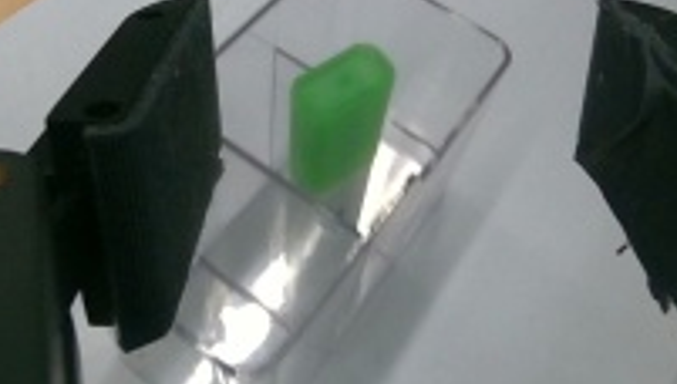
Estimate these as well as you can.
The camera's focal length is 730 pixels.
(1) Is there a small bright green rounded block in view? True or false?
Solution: true
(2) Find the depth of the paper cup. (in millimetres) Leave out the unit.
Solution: not visible
